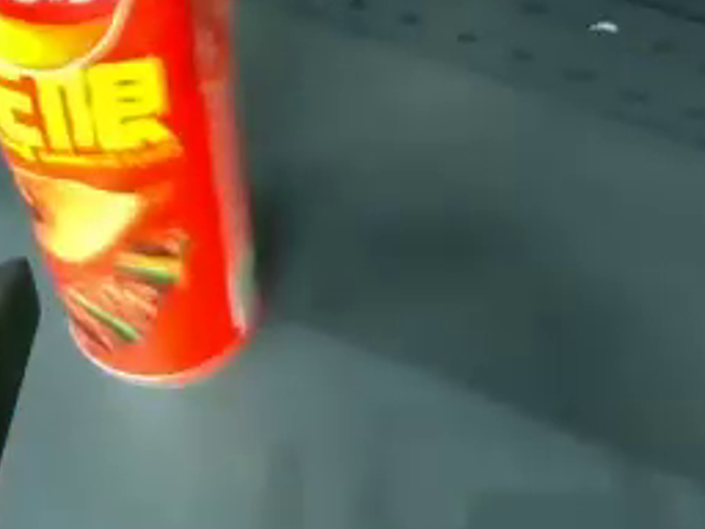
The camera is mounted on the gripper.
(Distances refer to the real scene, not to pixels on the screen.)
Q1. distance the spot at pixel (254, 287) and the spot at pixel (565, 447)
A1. 11.4cm

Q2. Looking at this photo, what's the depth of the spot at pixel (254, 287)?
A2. 29.9cm

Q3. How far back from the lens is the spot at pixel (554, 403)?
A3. 30.3cm

